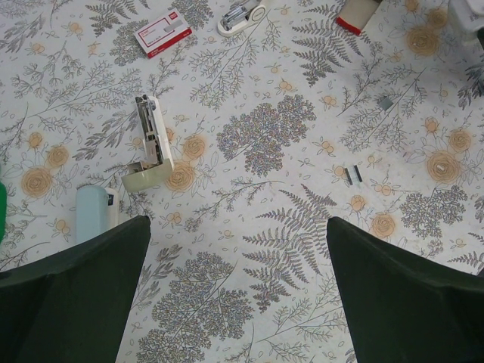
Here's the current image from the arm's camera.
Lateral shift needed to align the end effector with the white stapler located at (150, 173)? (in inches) left 3.0
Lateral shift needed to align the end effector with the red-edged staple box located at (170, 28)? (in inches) left 3.6
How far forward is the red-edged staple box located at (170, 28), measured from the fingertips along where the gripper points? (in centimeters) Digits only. 32.6
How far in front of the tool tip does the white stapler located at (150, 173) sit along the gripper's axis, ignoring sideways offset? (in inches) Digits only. 3.6
